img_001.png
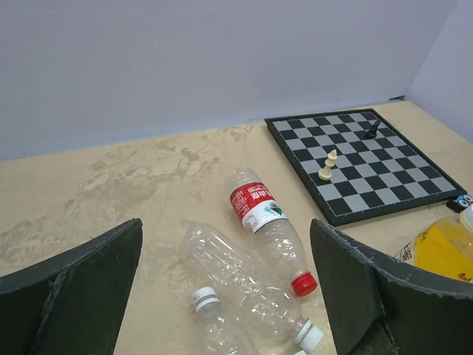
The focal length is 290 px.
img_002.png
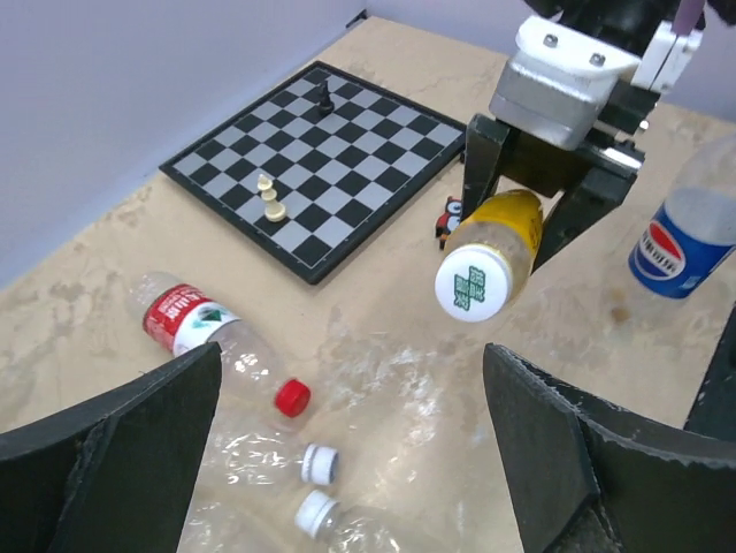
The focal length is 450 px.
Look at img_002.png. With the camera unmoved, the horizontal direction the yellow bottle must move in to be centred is left.
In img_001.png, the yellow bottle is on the right.
